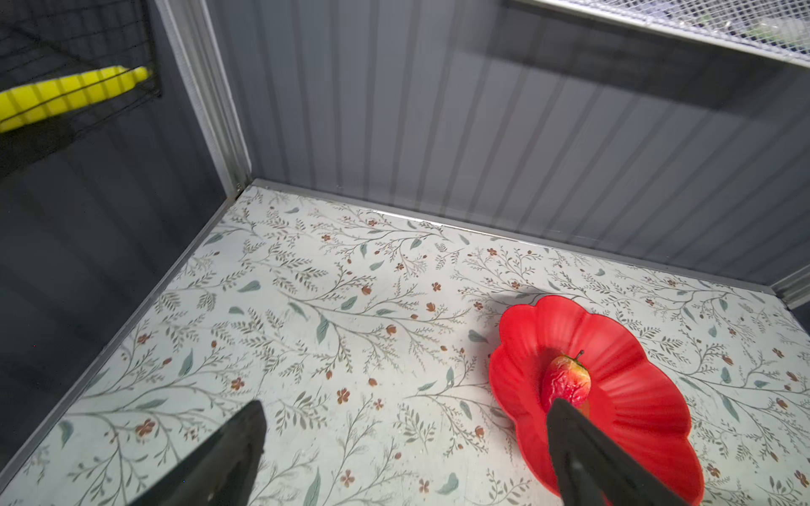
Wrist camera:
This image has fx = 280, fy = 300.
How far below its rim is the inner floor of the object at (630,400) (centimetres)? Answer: 4.8
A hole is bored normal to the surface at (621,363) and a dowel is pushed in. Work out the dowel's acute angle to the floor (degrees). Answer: 41
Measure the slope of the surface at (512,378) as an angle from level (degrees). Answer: 37
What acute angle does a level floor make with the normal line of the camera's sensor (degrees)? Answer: 48
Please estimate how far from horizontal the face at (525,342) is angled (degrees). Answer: 40
